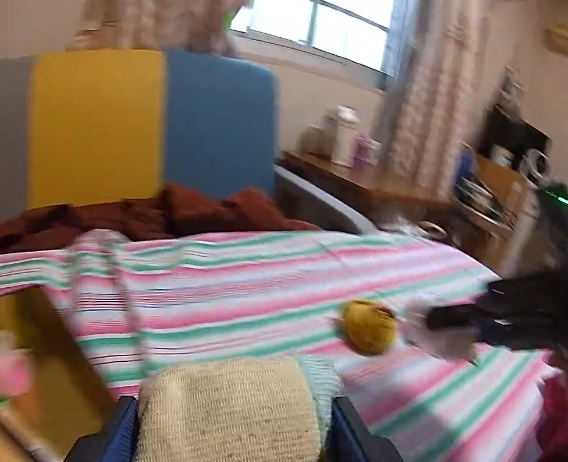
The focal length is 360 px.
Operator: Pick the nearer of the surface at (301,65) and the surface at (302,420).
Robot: The surface at (302,420).
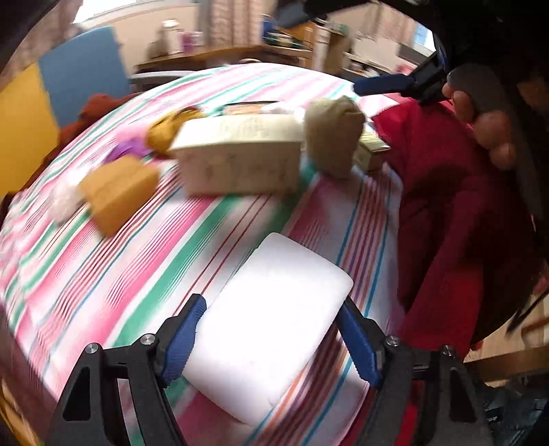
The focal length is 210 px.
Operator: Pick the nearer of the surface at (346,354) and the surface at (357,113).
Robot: The surface at (346,354).
